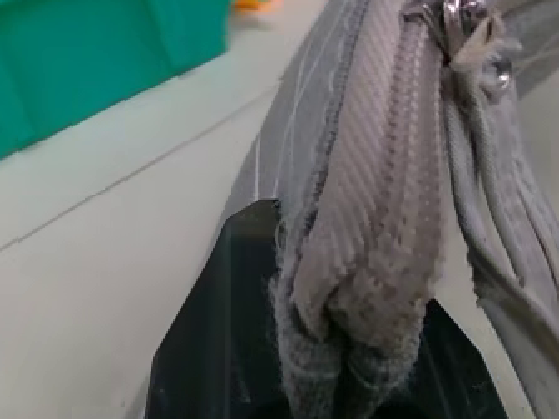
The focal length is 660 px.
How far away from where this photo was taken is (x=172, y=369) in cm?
6.3

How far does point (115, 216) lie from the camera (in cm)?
25.7

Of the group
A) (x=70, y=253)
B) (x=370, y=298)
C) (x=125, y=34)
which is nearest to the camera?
(x=370, y=298)

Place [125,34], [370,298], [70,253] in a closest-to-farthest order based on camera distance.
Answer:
[370,298]
[70,253]
[125,34]

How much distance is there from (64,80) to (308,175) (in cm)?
27.0

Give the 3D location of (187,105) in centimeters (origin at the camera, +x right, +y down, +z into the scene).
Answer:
(-4.5, -5.1, 31.8)

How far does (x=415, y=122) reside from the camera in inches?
2.51

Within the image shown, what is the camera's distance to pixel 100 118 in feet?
1.063

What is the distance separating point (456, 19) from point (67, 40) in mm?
266

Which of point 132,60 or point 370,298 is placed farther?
point 132,60

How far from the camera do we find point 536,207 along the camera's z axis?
7.4cm

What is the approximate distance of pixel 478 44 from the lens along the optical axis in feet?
0.226

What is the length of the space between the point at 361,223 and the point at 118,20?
0.279 m

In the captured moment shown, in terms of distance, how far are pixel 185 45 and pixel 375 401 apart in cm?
29.5

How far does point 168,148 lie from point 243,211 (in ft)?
0.715

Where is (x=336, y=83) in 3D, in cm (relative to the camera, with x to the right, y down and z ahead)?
(0.6, -1.3, 7.0)

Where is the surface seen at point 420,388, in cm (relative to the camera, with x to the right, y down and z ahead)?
(1.3, 1.6, 6.2)

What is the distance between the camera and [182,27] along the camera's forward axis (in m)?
0.328

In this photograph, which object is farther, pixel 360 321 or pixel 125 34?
pixel 125 34

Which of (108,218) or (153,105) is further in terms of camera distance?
(153,105)

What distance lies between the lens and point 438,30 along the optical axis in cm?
6.9

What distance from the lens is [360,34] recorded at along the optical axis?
71 millimetres
